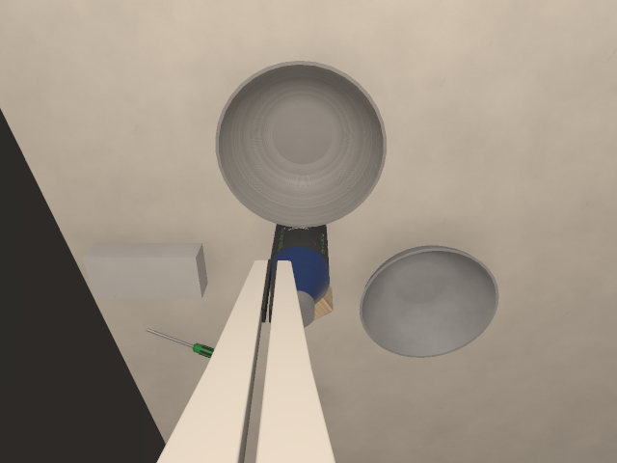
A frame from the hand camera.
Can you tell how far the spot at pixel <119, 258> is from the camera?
Its depth is about 46.6 cm.
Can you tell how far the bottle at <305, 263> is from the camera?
Its depth is about 37.2 cm.
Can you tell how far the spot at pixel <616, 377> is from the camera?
Its depth is about 58.9 cm.
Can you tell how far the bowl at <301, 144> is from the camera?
Its depth is about 43.1 cm.
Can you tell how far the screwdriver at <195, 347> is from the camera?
Its depth is about 55.7 cm.
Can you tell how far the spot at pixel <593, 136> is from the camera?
Its depth is about 42.7 cm.
